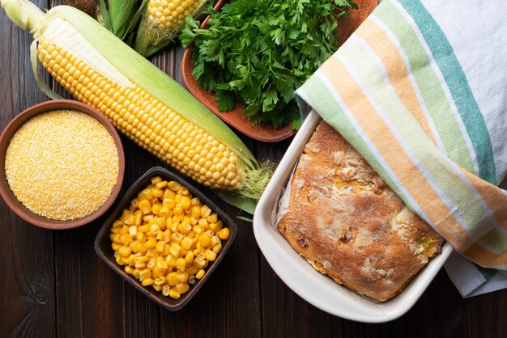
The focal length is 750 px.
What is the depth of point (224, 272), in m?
0.650
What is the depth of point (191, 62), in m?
0.625
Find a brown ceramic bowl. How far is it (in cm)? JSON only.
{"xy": [129, 278], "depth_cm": 60.7}
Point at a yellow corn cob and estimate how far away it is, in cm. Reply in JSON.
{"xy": [146, 120], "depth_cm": 61.3}
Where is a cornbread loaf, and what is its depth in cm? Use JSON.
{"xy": [353, 221], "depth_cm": 52.0}
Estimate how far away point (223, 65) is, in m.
0.599
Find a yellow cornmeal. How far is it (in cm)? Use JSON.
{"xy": [62, 164], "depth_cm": 60.9}
